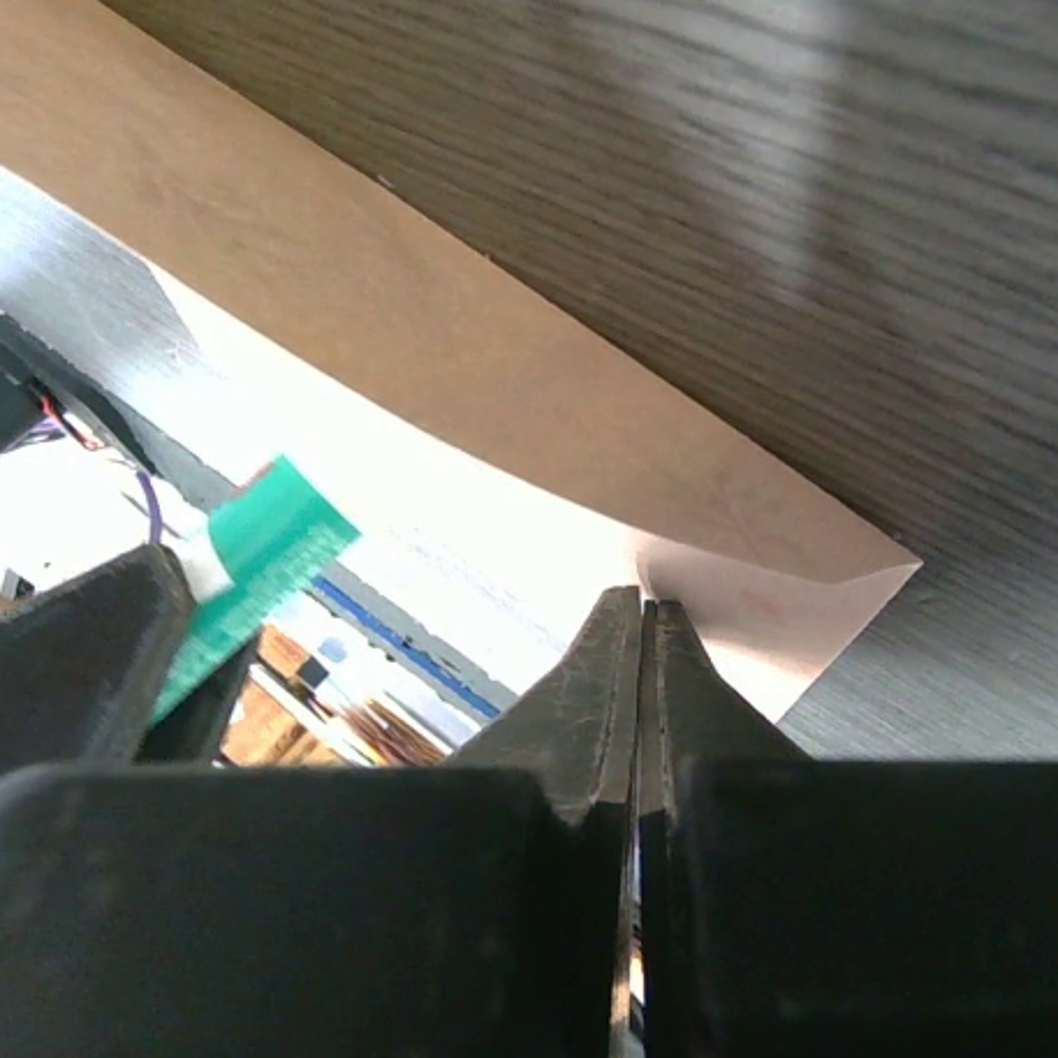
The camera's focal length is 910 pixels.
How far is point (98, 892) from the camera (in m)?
0.032
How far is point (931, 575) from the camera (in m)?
0.094
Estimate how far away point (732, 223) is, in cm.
7.3
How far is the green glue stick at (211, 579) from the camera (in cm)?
14.6
